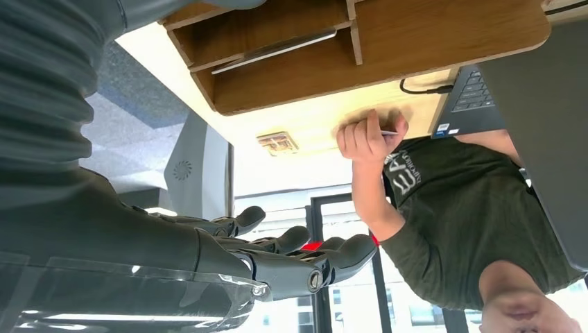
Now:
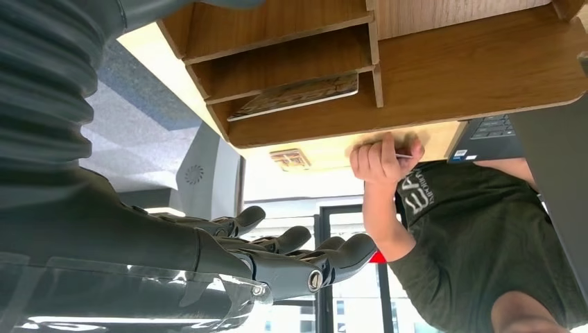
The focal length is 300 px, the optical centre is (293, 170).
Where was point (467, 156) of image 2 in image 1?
[449, 130]
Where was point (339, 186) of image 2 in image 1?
[328, 176]
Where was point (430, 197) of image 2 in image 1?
[417, 177]
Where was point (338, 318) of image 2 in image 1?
[334, 308]
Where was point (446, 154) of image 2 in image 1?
[430, 129]
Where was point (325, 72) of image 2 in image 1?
[304, 31]
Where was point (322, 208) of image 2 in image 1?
[313, 199]
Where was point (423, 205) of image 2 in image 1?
[410, 185]
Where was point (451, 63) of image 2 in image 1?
[424, 19]
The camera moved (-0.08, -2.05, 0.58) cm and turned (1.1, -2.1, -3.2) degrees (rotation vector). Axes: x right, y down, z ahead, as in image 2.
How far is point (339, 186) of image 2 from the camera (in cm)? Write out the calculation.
Same point in image 1: (328, 176)
Lens distortion: small
Corrected for the turn = (328, 176) rotated by (-1.1, 2.1, 3.2) degrees = (339, 184)
Parallax in y = 184 - 186 = -2 px, too small to triangulate
Depth: about 315.8 cm
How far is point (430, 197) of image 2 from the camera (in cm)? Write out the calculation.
Same point in image 1: (417, 177)
Lens distortion: small
Corrected for the turn = (417, 177) rotated by (-1.1, 2.1, 3.2) degrees = (429, 190)
Parallax in y = 190 - 197 = -7 px, too small to triangulate
Depth: about 85.6 cm
